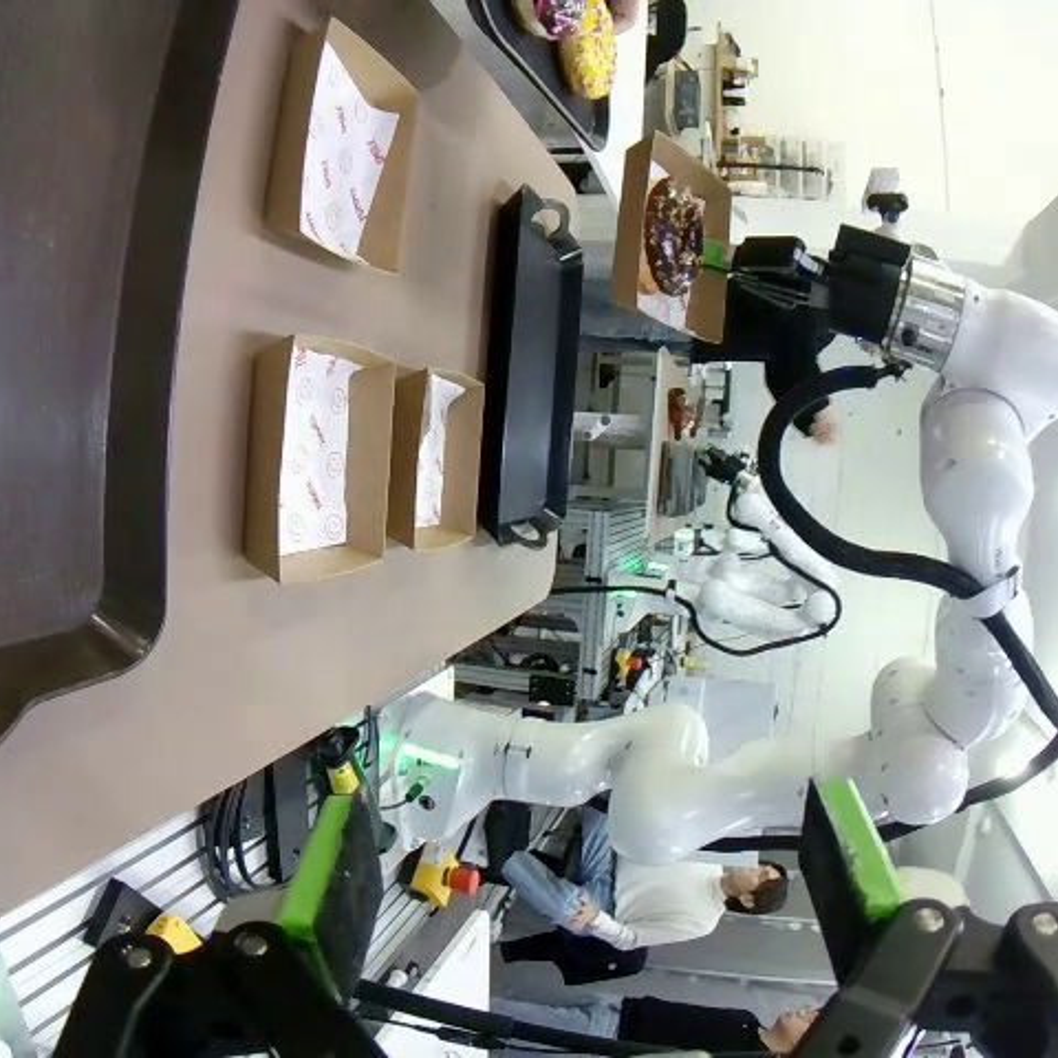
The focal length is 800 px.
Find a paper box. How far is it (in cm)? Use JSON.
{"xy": [314, 497], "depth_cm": 51.3}
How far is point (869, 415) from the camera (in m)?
4.71
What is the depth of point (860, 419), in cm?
472.2
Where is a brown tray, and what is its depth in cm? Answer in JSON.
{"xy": [45, 126], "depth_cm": 24.7}
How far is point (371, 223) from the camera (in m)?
0.54
